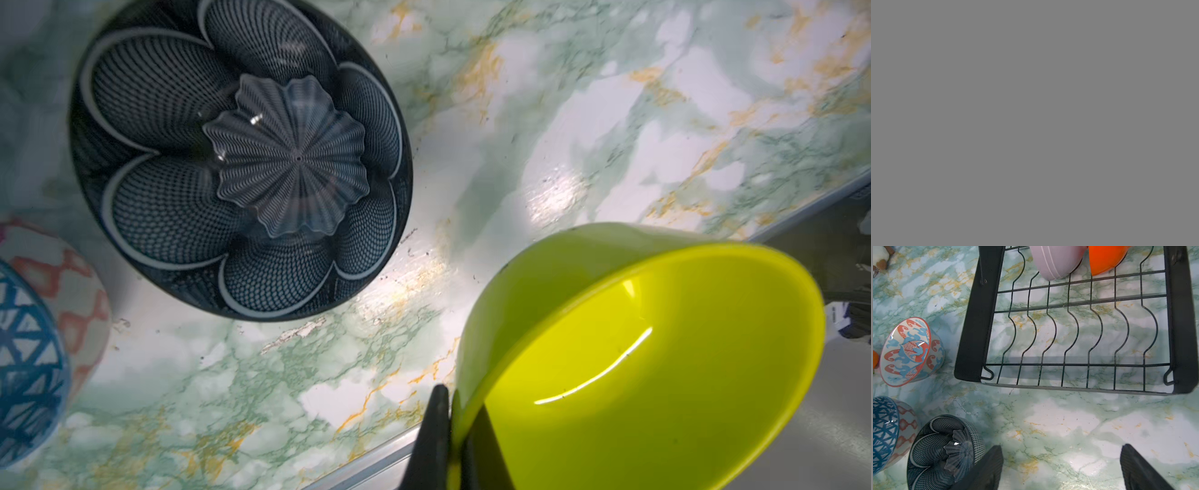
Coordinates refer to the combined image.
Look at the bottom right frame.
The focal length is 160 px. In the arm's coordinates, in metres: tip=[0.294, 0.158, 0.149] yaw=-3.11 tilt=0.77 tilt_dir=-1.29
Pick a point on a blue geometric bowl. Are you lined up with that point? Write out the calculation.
Blue geometric bowl: pixel (873, 435)
Spot straight below the gripper: (1080, 429)
Gap right in the picture ≈ -0.365 m
Gap up in the picture ≈ -0.017 m
Picture right, in the arm's axes = (cos(yaw), sin(yaw)) = (cos(-3.11), sin(-3.11)) = (-1.000, -0.032)
Picture up, in the arm's axes = (-sin(yaw), cos(yaw)) = (0.032, -1.000)
Move = gap right × picture right + gap up × picture up = -0.365 × (-1.000, -0.032) + (-0.017) × (0.032, -1.000) = (0.364, 0.029) m
New position = tip + move = (0.294, 0.158) + (0.364, 0.029) = (0.658, 0.187) m
Length of the move = √(0.364² + 0.029²) = 0.365 m
Lined up (within 0.02 m)? 0.365 ≥ 0.02, so no
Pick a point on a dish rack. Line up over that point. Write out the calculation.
Dish rack: pixel (979, 325)
Spot straight below the gripper: (1080, 429)
Gap right in the picture ≈ -0.154 m
Gap up in the picture ≈ 0.150 m
Picture right, in the arm's axes = (cos(yaw), sin(yaw)) = (cos(-3.11), sin(-3.11)) = (-1.000, -0.032)
Picture up, in the arm's axes = (-sin(yaw), cos(yaw)) = (0.032, -1.000)
Move = gap right × picture right + gap up × picture up = -0.154 × (-1.000, -0.032) + 0.150 × (0.032, -1.000) = (0.159, -0.145) m
New position = tip + move = (0.294, 0.158) + (0.159, -0.145) = (0.453, 0.013) m
Length of the move = √(0.159² + (-0.145)²) = 0.215 m
Already lined up (within 0.02 m)? 0.215 ≥ 0.02, so no
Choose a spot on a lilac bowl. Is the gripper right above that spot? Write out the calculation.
Lilac bowl: pixel (1057, 252)
Spot straight below the gripper: (1080, 429)
Gap right in the picture ≈ -0.014 m
Gap up in the picture ≈ 0.209 m
Picture right, in the arm's axes = (cos(yaw), sin(yaw)) = (cos(-3.11), sin(-3.11)) = (-1.000, -0.032)
Picture up, in the arm's axes = (-sin(yaw), cos(yaw)) = (0.032, -1.000)
Move = gap right × picture right + gap up × picture up = -0.014 × (-1.000, -0.032) + 0.209 × (0.032, -1.000) = (0.021, -0.209) m
New position = tip + move = (0.294, 0.158) + (0.021, -0.209) = (0.315, -0.051) m
Length of the move = √(0.021² + (-0.209)²) = 0.210 m
Lined up (within 0.02 m)? 0.210 ≥ 0.02, so no
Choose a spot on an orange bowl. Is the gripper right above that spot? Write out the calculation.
Orange bowl: pixel (1110, 247)
Spot straight below the gripper: (1080, 429)
Gap right in the picture ≈ 0.050 m
Gap up in the picture ≈ 0.205 m
Picture right, in the arm's axes = (cos(yaw), sin(yaw)) = (cos(-3.11), sin(-3.11)) = (-1.000, -0.032)
Picture up, in the arm's axes = (-sin(yaw), cos(yaw)) = (0.032, -1.000)
Move = gap right × picture right + gap up × picture up = 0.050 × (-1.000, -0.032) + 0.205 × (0.032, -1.000) = (-0.043, -0.207) m
New position = tip + move = (0.294, 0.158) + (-0.043, -0.207) = (0.251, -0.049) m
Length of the move = √((-0.043)² + (-0.207)²) = 0.211 m
Lined up (within 0.02 m)? 0.211 ≥ 0.02, so no
